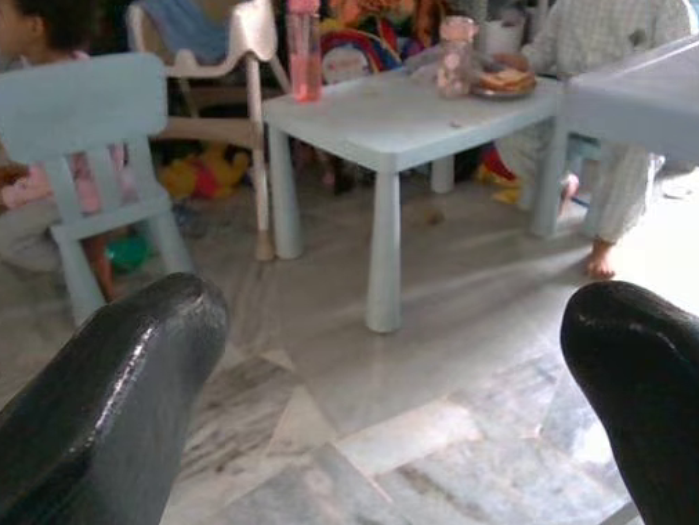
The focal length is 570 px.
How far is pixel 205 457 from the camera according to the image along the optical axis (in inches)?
42.03

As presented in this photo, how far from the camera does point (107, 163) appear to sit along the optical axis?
1291mm

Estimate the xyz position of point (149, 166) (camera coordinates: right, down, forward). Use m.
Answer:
(-0.479, -0.229, 1.364)

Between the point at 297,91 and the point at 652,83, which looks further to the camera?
the point at 297,91

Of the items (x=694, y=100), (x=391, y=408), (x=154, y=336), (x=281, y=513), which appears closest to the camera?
(x=154, y=336)

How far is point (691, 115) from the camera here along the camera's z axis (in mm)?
445

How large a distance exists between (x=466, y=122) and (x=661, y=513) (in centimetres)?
124.5

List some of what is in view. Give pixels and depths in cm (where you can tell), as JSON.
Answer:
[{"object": "pink cup", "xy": [301, 39], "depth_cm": 137.4}, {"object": "pale outfit", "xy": [612, 35], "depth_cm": 151.6}, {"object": "chair", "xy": [76, 105]}]

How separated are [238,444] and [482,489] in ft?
1.530

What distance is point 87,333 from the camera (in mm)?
74

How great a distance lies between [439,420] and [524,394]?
0.197 m

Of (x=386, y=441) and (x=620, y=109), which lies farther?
(x=386, y=441)

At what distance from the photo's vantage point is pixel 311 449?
1.074 m

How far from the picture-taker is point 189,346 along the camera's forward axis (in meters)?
0.086

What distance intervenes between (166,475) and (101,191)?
53.77 inches

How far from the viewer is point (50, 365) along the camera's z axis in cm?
6.9

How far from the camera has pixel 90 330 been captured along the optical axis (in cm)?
7.5

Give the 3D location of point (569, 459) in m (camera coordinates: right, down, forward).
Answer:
(0.410, 0.368, 1.035)
